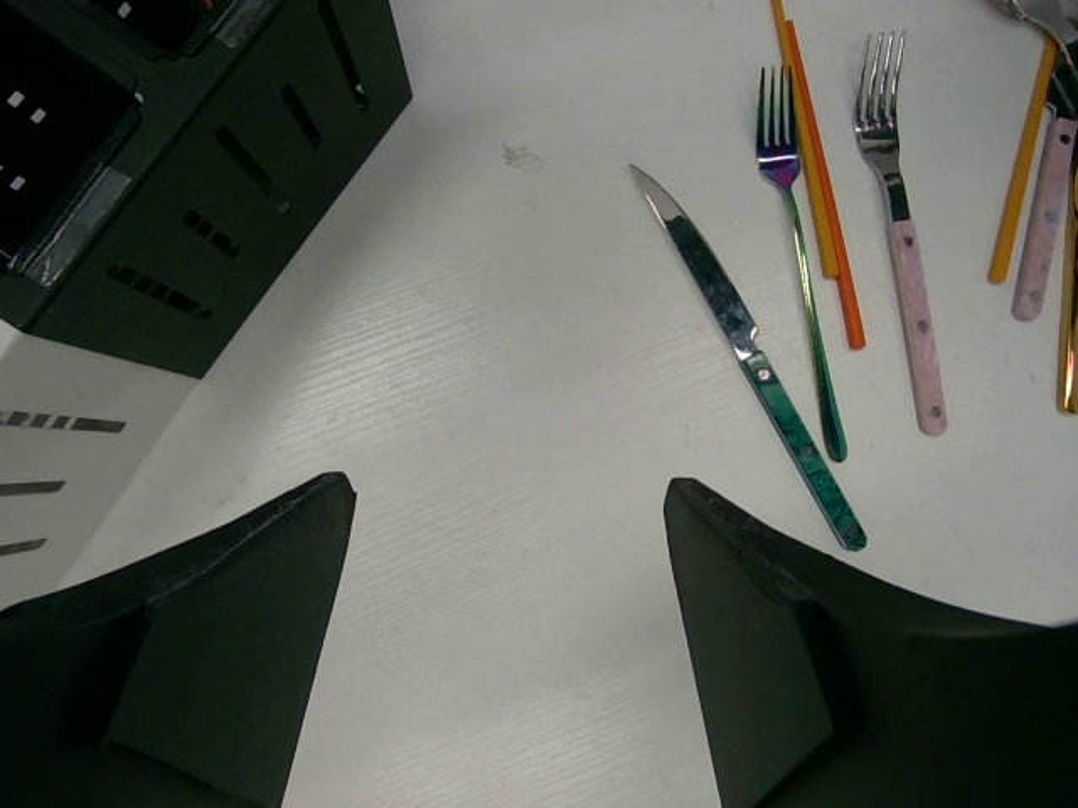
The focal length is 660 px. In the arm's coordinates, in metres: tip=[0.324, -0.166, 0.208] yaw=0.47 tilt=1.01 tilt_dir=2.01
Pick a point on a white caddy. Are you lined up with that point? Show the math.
White caddy: at (42, 453)
Going straight down, the gripper lands at: (500, 495)
Gap right in the picture ≈ -0.178 m
Gap up in the picture ≈ 0.014 m
Picture right, in the arm's axes = (cos(yaw), sin(yaw)) = (cos(0.47), sin(0.47)) = (0.892, 0.453)
Picture up, in the arm's axes = (-sin(yaw), cos(yaw)) = (-0.453, 0.892)
Move = gap right × picture right + gap up × picture up = -0.178 × (0.892, 0.453) + 0.014 × (-0.453, 0.892) = (-0.165, -0.068) m
New position = tip + move = (0.324, -0.166) + (-0.165, -0.068) = (0.159, -0.234) m
Length of the move = √((-0.165)² + (-0.068)²) = 0.178 m
Lined up (within 0.02 m)? 0.178 ≥ 0.02, so no
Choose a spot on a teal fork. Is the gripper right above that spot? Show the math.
Teal fork: at (802, 287)
Going straight down, the gripper lands at: (500, 495)
Gap right in the picture ≈ 0.160 m
Gap up in the picture ≈ 0.112 m
Picture right, in the arm's axes = (cos(yaw), sin(yaw)) = (cos(0.47), sin(0.47)) = (0.892, 0.453)
Picture up, in the arm's axes = (-sin(yaw), cos(yaw)) = (-0.453, 0.892)
Move = gap right × picture right + gap up × picture up = 0.160 × (0.892, 0.453) + 0.112 × (-0.453, 0.892) = (0.092, 0.172) m
New position = tip + move = (0.324, -0.166) + (0.092, 0.172) = (0.416, 0.006) m
Length of the move = √(0.092² + 0.172²) = 0.195 m
Lined up (within 0.02 m)? 0.195 ≥ 0.02, so no
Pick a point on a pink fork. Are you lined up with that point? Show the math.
Pink fork: at (908, 287)
Going straight down, the gripper lands at: (500, 495)
Gap right in the picture ≈ 0.214 m
Gap up in the picture ≈ 0.111 m
Picture right, in the arm's axes = (cos(yaw), sin(yaw)) = (cos(0.47), sin(0.47)) = (0.892, 0.453)
Picture up, in the arm's axes = (-sin(yaw), cos(yaw)) = (-0.453, 0.892)
Move = gap right × picture right + gap up × picture up = 0.214 × (0.892, 0.453) + 0.111 × (-0.453, 0.892) = (0.141, 0.196) m
New position = tip + move = (0.324, -0.166) + (0.141, 0.196) = (0.465, 0.030) m
Length of the move = √(0.141² + 0.196²) = 0.241 m
Lined up (within 0.02 m)? 0.241 ≥ 0.02, so no
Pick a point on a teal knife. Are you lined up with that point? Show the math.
Teal knife: at (750, 352)
Going straight down, the gripper lands at: (500, 495)
Gap right in the picture ≈ 0.130 m
Gap up in the picture ≈ 0.075 m
Picture right, in the arm's axes = (cos(yaw), sin(yaw)) = (cos(0.47), sin(0.47)) = (0.892, 0.453)
Picture up, in the arm's axes = (-sin(yaw), cos(yaw)) = (-0.453, 0.892)
Move = gap right × picture right + gap up × picture up = 0.130 × (0.892, 0.453) + 0.075 × (-0.453, 0.892) = (0.082, 0.126) m
New position = tip + move = (0.324, -0.166) + (0.082, 0.126) = (0.406, -0.040) m
Length of the move = √(0.082² + 0.126²) = 0.150 m
Lined up (within 0.02 m)? 0.150 ≥ 0.02, so no
